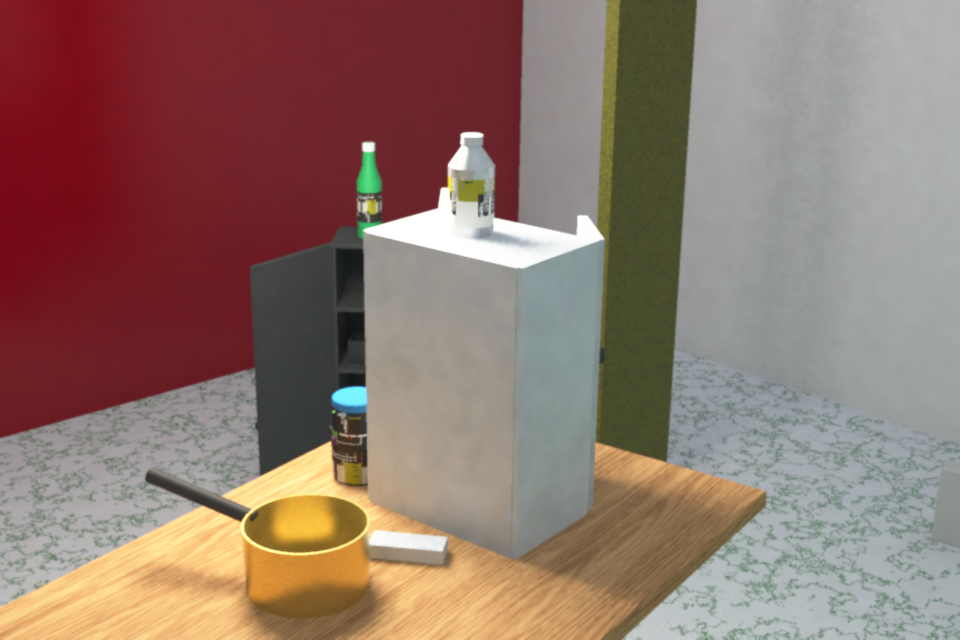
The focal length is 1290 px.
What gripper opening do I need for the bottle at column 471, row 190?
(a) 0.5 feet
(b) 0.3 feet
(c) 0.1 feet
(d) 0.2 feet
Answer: d
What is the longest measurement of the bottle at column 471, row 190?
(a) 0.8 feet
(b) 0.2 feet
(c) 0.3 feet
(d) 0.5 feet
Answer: d
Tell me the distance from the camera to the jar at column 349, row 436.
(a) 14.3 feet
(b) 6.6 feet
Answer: b
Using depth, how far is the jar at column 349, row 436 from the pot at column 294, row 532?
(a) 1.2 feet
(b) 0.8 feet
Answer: b
